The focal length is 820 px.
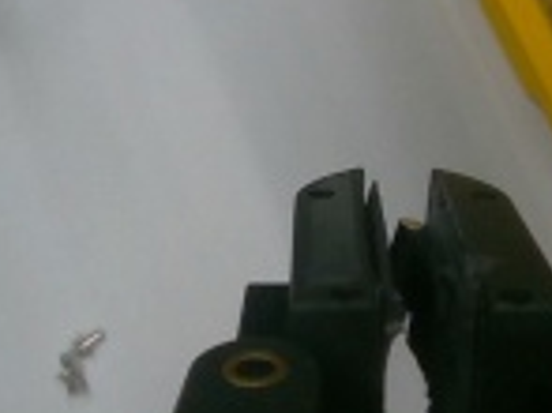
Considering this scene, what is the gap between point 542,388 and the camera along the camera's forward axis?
0.245 feet

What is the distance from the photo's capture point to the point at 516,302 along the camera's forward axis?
7.6cm

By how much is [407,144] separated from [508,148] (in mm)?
46

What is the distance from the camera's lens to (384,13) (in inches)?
14.84

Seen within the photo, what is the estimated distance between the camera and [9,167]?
363 mm

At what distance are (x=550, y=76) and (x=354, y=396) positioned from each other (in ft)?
0.98

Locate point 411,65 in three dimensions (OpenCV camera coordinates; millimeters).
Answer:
(62, -65, 371)

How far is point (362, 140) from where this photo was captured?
36.3 centimetres

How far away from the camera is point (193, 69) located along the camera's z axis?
0.37 meters

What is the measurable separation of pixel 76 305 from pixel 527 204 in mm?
199

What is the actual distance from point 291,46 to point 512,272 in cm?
30.6

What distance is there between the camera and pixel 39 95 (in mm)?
371

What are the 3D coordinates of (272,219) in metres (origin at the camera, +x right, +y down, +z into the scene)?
(-0.001, 0.006, 0.356)

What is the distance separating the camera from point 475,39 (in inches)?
14.70

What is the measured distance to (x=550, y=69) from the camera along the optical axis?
1.129ft

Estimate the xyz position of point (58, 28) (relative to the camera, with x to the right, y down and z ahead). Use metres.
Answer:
(-0.099, -0.082, 0.378)

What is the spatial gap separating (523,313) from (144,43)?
0.33 metres

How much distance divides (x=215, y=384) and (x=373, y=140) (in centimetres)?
30.1
